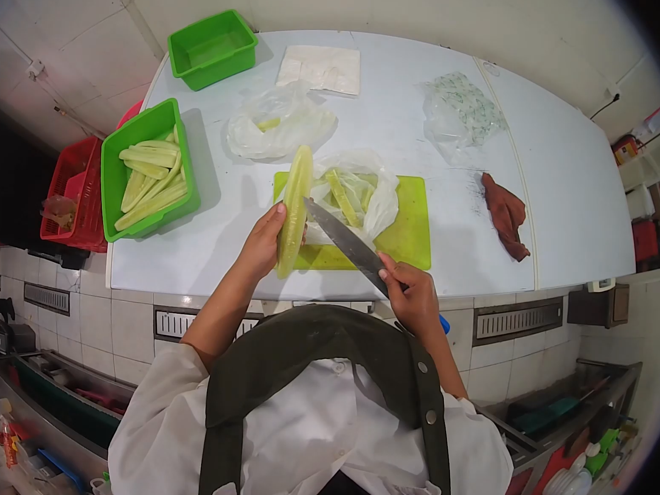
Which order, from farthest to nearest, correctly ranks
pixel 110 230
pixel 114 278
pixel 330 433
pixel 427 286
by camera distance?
pixel 114 278, pixel 110 230, pixel 427 286, pixel 330 433

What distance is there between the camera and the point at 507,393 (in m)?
1.42

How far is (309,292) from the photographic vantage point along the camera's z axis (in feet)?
1.67

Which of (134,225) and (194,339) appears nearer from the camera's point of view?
(194,339)

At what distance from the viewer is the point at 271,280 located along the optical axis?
0.51 metres

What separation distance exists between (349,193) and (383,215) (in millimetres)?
86

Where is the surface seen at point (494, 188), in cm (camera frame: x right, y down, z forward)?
(40.2, -14.1, 53.5)

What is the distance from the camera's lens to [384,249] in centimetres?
52.0

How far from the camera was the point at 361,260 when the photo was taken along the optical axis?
37.3 centimetres

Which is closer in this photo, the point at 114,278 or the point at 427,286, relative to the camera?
the point at 427,286

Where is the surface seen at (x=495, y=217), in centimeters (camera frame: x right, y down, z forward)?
(40.9, -7.3, 54.8)

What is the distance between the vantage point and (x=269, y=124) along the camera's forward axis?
556 millimetres

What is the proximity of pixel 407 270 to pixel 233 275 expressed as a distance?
0.792ft

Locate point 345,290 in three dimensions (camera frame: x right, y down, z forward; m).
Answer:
(0.032, 0.085, 0.519)

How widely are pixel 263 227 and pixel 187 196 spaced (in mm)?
193

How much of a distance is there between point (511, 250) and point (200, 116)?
2.802 feet

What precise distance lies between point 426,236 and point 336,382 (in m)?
0.40

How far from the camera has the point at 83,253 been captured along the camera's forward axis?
4.226 feet

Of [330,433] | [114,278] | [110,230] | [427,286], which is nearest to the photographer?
[330,433]

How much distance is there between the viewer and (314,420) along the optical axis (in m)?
0.17

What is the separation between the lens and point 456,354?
1.41 m

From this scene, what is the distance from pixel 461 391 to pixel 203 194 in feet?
2.08
